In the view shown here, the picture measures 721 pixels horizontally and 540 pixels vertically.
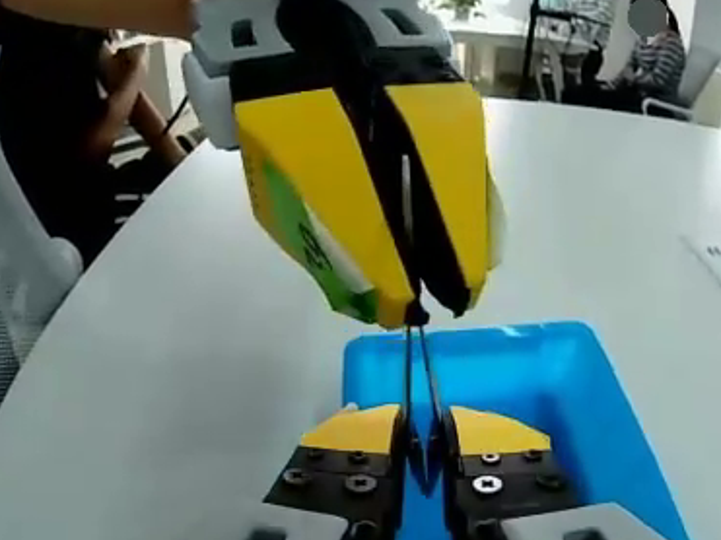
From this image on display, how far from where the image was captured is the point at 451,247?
0.06 metres

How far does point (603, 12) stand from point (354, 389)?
2255mm

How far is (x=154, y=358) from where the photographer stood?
24.4 cm

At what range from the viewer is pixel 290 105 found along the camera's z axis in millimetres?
72

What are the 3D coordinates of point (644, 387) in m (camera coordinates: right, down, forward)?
(0.169, 0.079, 0.201)

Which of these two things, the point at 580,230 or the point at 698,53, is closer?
the point at 580,230

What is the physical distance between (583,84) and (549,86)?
0.707 feet

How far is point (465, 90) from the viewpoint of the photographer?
0.08 metres

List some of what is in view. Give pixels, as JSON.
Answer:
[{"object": "thin tweezers", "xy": [434, 387]}]

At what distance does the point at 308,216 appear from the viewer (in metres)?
0.06

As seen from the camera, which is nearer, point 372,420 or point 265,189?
point 265,189

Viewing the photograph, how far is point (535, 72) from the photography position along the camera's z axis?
193.8cm

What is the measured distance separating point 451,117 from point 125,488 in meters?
0.23

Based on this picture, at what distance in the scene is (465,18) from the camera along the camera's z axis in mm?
2525

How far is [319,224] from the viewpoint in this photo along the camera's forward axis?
0.06 metres

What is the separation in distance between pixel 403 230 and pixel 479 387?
6.30 inches

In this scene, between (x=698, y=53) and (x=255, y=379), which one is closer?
(x=255, y=379)

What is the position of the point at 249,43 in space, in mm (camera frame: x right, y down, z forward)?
(-32, -59, 96)
